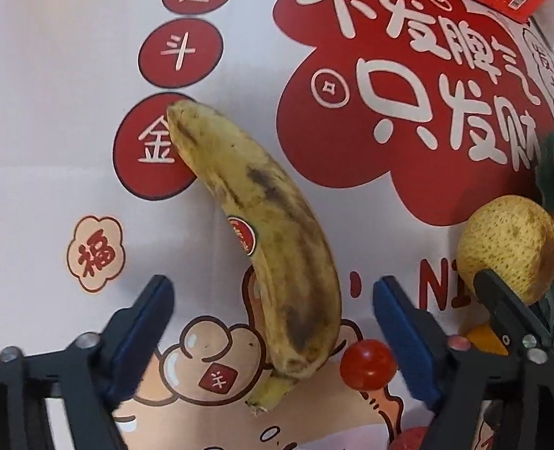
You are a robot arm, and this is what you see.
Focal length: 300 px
**Question:** am i right that the spot at pixel (x=117, y=219) is further from camera than the spot at pixel (x=446, y=20)
**Answer:** No

**Question:** In this picture, how far from the camera is the spot at pixel (x=171, y=165), in centimeters?
**Answer:** 14.9 centimeters

**Question:** For this image, determine the depth of the spot at pixel (x=51, y=4). Answer in centimeters.
**Answer:** 15.4 centimeters

